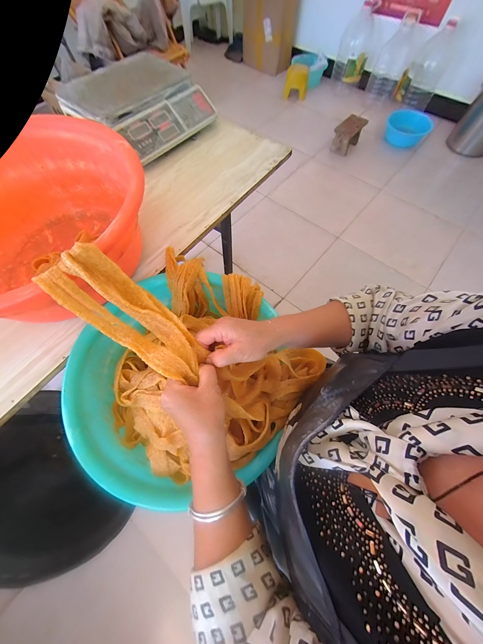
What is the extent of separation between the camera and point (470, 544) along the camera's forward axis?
113mm

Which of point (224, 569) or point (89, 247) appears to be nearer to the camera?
point (224, 569)

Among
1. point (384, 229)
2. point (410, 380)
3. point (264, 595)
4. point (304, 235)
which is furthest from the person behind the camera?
point (304, 235)

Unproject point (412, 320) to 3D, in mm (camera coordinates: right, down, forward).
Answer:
(215, -2, 276)

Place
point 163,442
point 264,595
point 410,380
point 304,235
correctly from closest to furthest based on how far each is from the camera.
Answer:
point 410,380, point 264,595, point 163,442, point 304,235

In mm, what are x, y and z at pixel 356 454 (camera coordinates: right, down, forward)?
(97, 112, 185)

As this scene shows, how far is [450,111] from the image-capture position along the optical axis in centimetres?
171.2

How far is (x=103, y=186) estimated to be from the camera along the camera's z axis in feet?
1.665

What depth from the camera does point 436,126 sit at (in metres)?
1.652

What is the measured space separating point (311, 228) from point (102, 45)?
7.128ft

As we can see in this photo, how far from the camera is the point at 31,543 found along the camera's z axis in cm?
56.4

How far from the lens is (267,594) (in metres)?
0.226

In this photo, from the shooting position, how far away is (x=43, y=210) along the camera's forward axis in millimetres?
537

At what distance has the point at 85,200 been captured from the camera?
543 mm

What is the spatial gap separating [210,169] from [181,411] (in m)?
0.682

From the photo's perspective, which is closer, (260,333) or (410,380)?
(410,380)

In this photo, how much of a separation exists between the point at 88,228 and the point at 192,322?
357 mm

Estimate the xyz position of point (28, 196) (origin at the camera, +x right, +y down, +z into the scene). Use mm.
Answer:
(-494, -290, 509)

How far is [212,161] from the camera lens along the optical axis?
2.187 ft

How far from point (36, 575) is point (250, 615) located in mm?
695

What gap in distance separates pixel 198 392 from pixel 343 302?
0.260 m

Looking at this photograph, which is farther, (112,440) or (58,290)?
(112,440)

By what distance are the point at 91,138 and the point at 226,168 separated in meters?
0.345
